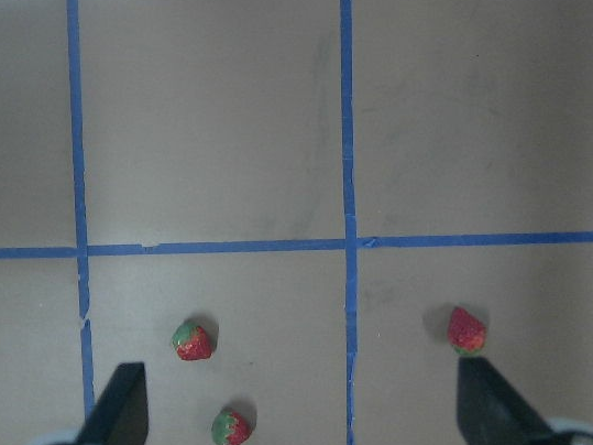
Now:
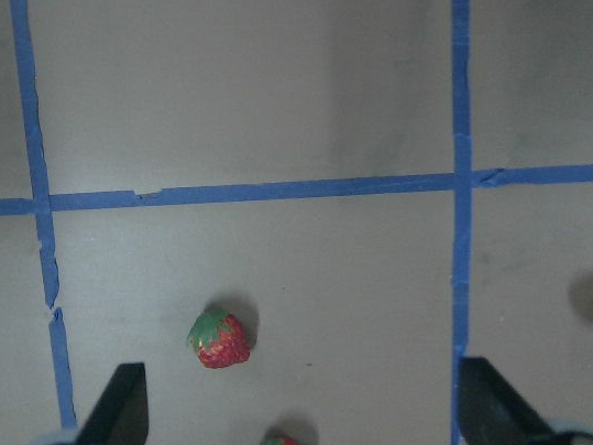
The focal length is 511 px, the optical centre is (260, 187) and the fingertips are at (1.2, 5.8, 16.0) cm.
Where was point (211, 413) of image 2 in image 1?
[185, 394]
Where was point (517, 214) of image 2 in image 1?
[387, 266]
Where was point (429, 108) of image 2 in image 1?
[329, 197]
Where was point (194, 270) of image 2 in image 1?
[177, 296]
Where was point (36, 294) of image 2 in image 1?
[74, 310]
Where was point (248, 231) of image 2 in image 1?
[213, 272]
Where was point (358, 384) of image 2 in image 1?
[283, 378]
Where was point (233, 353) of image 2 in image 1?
[200, 351]
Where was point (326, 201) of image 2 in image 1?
[263, 254]
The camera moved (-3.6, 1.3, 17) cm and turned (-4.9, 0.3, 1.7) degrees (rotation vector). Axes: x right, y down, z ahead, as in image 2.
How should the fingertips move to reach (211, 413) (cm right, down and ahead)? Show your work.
In image 1: (185, 394)
Lens distortion: small
With the camera's turn undone = (185, 394) rotated by (4.9, -0.3, -1.7) degrees = (190, 347)
Shift in y = 347 − 413 = -66 px
Pixels from centre = 347 − 187 = 160 px
Depth = (focal length × move down − pixels from centre × move ahead) / shift = (511 × 1.3 − 160 × 17) / (-66) = (664.3 − 2720) / (-66) = -2055.7 / (-66) = 31.1 cm
Right of the camera = (x − centre x) × depth / focal length = (211 − 260) × 31.1 / 511 = -3.0 cm
Down from the camera = (y − centre y) × depth / focal length = (413 − 187) × 31.1 / 511 = 13.8 cm
Offset = (right, down, depth) − fingertips = (-3.0, 13.8, 31.1) − (1.2, 5.8, 16.0) = (-4.2, 8.0, 15.1) cm
Between the fingers? no
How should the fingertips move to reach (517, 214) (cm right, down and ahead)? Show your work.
In image 1: (387, 266)
Lens distortion: small
With the camera's turn undone = (387, 266) rotated by (4.9, -0.3, -1.7) degrees = (385, 218)
Shift in x = 385 − 517 = -132 px
Pixels from centre = 385 − 260 = 125 px
Depth = (focal length × move right − pixels from centre × move ahead) / shift = (511 × (-3.6) − 125 × 17) / (-132) = (-1839.6 − 2125) / (-132) = -3964.6 / (-132) = 30.0 cm
Right of the camera = (x − centre x) × depth / focal length = (517 − 260) × 30.0 / 511 = 15.1 cm
Down from the camera = (y − centre y) × depth / focal length = (214 − 187) × 30.0 / 511 = 1.6 cm
Offset = (right, down, depth) − fingertips = (15.1, 1.6, 30.0) − (1.2, 5.8, 16.0) = (13.9, -4.2, 14.0) cm
Between the fingers? no
